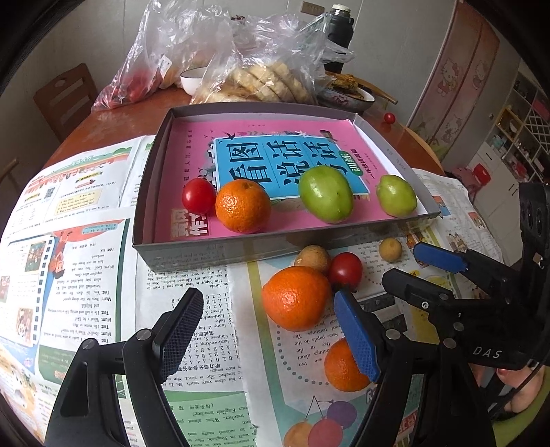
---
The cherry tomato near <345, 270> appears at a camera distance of 145 mm.
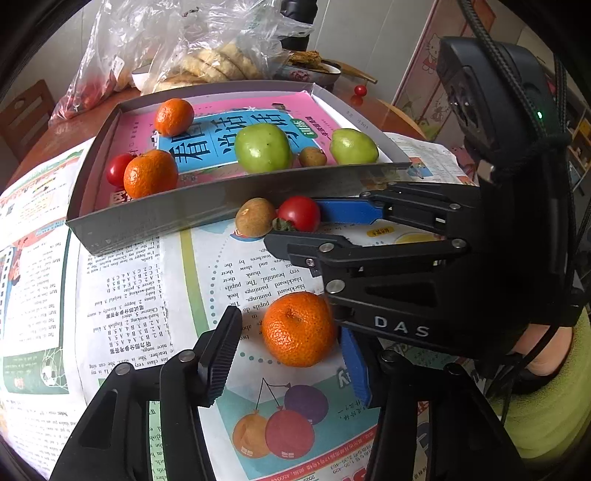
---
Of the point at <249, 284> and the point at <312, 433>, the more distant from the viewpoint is the point at <249, 284>.
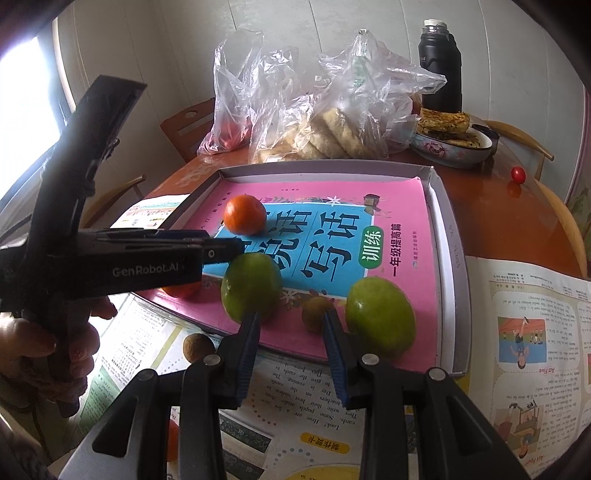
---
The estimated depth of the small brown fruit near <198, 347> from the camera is 141 mm.
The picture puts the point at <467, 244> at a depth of 181 mm.
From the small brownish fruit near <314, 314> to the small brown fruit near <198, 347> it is 85 mm.
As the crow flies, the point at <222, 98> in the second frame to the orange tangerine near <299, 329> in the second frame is 317 mm.
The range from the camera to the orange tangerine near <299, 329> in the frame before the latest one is 99 mm.
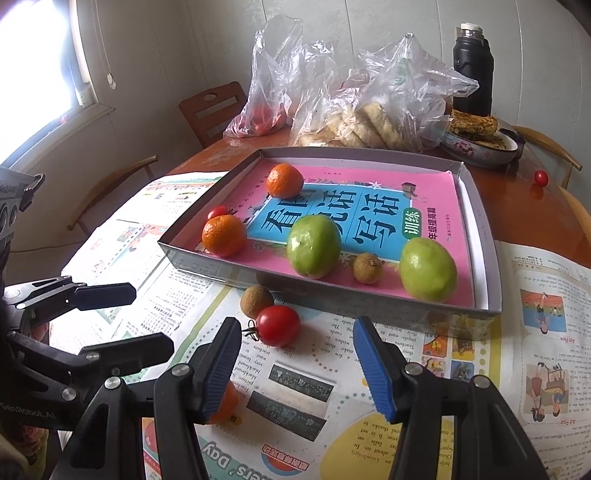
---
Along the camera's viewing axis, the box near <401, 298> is 134 mm out.
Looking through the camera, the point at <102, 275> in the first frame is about 135 mm away.
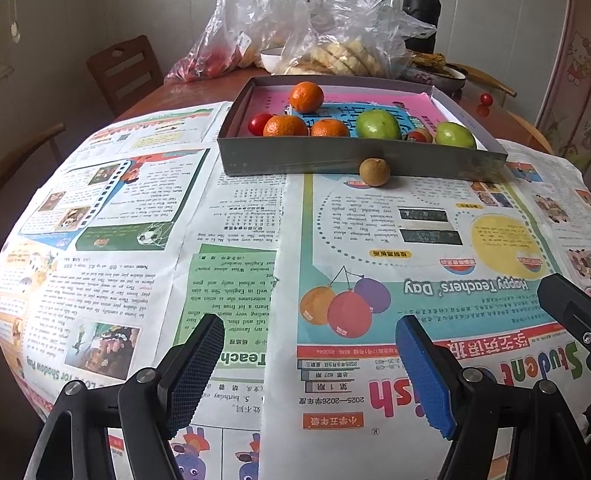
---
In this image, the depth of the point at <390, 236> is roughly 202 mm.
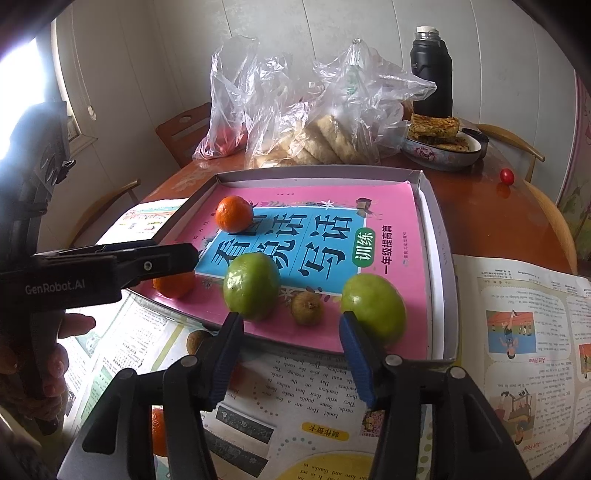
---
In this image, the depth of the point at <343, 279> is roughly 184 mm.
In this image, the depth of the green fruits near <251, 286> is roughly 152 mm.
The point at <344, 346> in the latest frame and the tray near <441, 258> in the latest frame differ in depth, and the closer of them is the point at <344, 346> in the latest frame.
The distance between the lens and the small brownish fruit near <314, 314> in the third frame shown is 141 mm.
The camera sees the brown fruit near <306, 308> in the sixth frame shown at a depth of 150 mm.
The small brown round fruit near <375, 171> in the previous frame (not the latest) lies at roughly 229 mm from the camera.
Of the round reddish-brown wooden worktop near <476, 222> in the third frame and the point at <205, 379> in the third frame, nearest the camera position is the point at <205, 379> in the third frame.
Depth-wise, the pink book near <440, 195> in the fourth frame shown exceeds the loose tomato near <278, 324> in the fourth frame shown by 95 mm.
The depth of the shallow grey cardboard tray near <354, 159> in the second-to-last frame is 245 mm.
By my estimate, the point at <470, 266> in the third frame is 163 mm from the camera.
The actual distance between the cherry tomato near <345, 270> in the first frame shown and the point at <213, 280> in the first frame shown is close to 98 mm.
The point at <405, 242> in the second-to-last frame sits 196 mm from the camera.
